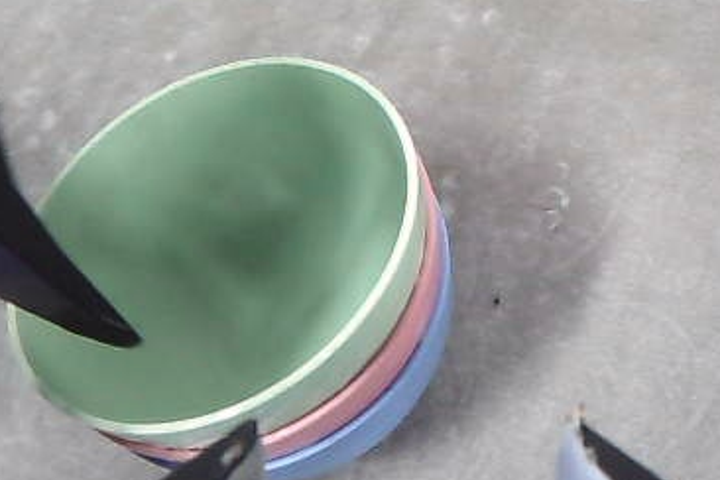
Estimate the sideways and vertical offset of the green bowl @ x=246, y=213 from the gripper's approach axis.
Left: 68 mm and down: 38 mm.
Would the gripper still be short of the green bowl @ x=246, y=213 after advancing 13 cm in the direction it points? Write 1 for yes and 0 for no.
1
